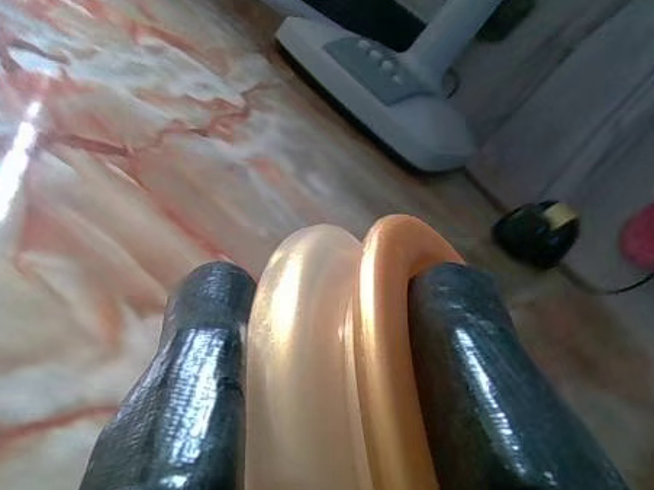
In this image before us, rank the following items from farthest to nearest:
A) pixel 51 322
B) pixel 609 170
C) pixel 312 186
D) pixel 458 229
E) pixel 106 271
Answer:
1. pixel 609 170
2. pixel 458 229
3. pixel 312 186
4. pixel 106 271
5. pixel 51 322

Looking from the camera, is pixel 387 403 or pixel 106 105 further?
pixel 106 105

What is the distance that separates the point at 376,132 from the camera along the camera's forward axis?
61.2 centimetres

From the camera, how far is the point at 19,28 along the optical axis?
1.068 ft

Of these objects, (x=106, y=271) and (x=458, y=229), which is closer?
(x=106, y=271)

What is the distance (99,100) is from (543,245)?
1.599 feet

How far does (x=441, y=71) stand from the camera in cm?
74.4

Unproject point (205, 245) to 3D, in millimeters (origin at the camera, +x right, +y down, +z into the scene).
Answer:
(-59, 1, 282)

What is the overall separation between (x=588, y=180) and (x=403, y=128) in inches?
16.41

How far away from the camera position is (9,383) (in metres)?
0.16

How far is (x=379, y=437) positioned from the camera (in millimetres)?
69

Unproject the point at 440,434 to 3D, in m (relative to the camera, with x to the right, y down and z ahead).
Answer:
(0.013, 0.022, 0.068)

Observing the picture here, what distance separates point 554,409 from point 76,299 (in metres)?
0.18

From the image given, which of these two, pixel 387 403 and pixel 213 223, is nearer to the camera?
pixel 387 403

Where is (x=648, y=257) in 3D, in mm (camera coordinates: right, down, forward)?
(412, 17, 781)

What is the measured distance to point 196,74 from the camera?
0.45 m

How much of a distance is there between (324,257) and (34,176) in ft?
0.62

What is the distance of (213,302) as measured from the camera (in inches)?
3.25

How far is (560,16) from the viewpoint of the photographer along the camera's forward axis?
1006mm

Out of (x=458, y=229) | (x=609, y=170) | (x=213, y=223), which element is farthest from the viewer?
(x=609, y=170)

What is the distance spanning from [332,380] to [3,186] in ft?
0.65

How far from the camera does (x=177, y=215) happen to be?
287 millimetres

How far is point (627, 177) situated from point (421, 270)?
2.914 feet
